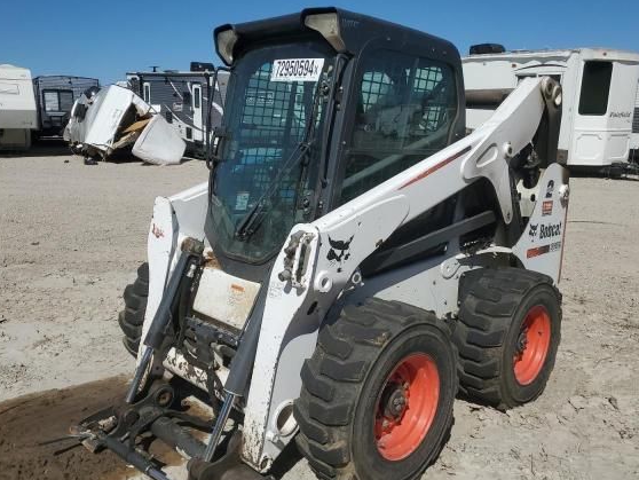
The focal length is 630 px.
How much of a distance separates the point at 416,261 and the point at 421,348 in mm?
799

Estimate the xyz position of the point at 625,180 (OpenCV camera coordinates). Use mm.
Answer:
(7737, -1505, 15802)

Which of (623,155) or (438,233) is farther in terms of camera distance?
(623,155)

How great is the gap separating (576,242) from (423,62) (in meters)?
6.01

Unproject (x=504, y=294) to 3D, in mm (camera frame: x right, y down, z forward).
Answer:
(1124, 334, 3811)

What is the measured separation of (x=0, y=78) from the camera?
19.0 m

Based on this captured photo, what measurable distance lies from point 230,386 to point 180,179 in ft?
42.0

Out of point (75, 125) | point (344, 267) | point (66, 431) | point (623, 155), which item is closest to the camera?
point (344, 267)

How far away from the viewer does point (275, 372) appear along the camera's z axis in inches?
114

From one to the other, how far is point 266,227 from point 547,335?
6.88ft

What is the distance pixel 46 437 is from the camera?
11.8ft

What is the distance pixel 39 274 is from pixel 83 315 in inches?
60.7

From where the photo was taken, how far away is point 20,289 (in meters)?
6.22

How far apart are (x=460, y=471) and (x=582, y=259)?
5.14 meters

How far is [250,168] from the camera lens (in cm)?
366

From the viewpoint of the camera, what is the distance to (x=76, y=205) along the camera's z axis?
11.2 m

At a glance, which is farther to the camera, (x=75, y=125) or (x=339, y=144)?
(x=75, y=125)

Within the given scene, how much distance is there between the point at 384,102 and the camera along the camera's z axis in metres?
3.42

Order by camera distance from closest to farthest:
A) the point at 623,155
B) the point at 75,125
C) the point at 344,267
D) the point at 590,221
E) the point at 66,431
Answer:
the point at 344,267 → the point at 66,431 → the point at 590,221 → the point at 623,155 → the point at 75,125

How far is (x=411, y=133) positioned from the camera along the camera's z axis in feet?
11.9

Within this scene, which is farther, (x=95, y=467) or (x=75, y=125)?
(x=75, y=125)

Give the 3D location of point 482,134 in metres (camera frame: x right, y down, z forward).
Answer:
(0.97, -0.62, 3.70)

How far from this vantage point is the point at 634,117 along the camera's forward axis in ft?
58.5
